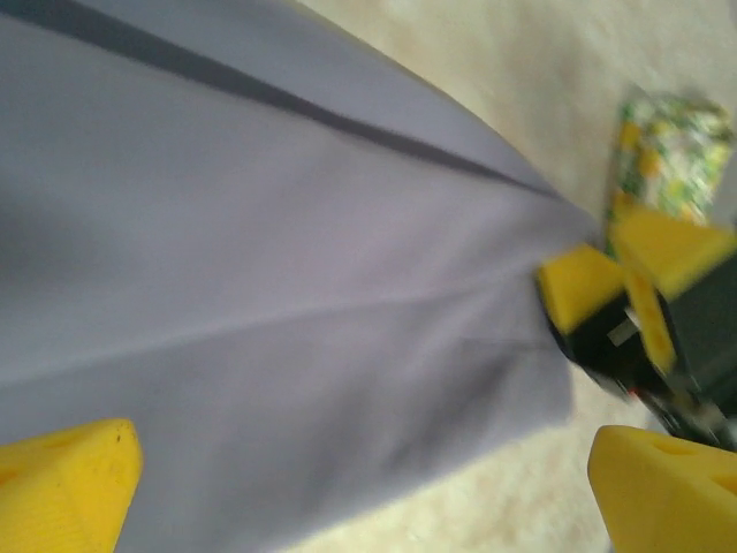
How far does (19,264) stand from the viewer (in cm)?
12.7

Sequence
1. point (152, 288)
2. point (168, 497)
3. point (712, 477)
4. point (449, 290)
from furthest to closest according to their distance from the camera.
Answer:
point (449, 290), point (168, 497), point (152, 288), point (712, 477)

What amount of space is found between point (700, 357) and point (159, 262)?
195 millimetres

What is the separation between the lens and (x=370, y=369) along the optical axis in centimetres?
22.9

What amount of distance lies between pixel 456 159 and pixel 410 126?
3.4cm

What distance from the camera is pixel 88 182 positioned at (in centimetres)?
13.4

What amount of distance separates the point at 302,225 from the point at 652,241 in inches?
5.46

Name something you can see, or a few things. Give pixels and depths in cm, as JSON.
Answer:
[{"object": "skirt", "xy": [289, 288], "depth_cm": 18.8}]

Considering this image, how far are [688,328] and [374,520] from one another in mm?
191

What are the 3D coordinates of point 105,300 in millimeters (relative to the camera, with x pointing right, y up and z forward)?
(-82, -6, 144)

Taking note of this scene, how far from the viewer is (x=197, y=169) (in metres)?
0.154

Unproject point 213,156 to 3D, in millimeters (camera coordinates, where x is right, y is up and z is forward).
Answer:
(-51, 43, 157)

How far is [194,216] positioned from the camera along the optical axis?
0.157 meters

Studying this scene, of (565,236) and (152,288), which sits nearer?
(152,288)

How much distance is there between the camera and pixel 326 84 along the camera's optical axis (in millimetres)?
179

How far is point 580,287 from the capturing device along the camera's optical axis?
0.283 m

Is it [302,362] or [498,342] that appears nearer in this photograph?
[302,362]

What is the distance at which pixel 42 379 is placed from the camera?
0.137 metres
